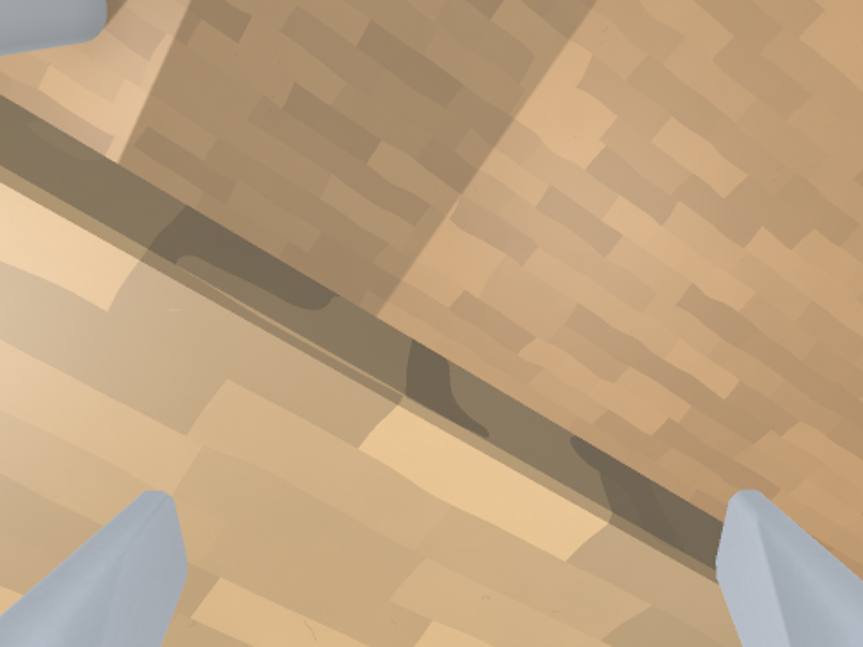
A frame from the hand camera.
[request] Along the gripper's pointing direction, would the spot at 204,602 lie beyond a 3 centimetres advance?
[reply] Yes
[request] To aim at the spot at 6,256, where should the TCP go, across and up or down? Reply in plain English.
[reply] Move the gripper 8.7 centimetres to the left and 1.2 centimetres up.
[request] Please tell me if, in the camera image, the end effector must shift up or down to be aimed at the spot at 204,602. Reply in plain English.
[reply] Looks like down.
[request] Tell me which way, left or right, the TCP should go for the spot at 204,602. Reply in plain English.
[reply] Should be left.
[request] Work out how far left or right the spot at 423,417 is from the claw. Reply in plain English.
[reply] Something like 0.6 centimetres to the left.
